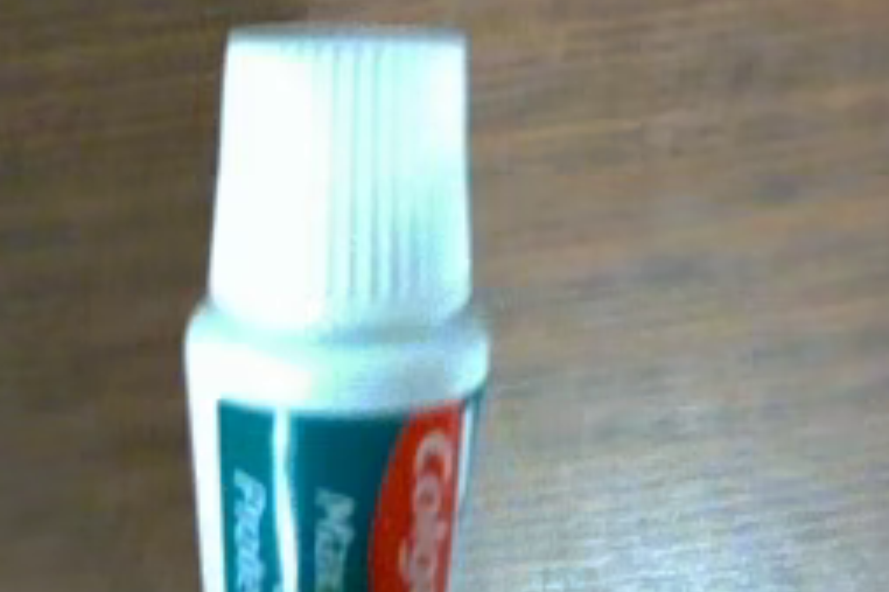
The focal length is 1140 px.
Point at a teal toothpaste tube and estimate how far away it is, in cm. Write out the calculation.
Pixel: (341, 345)
Opposite edges: (201, 506), (460, 506)
Apparent size = 460 - 201 = 259 px
Physical size ≈ 1.8 cm
Depth = focal length × physical size / apparent size = 1140 × 1.8 / 259 = 7.9 cm
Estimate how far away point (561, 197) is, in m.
0.101
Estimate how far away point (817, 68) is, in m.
0.100
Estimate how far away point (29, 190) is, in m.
0.100
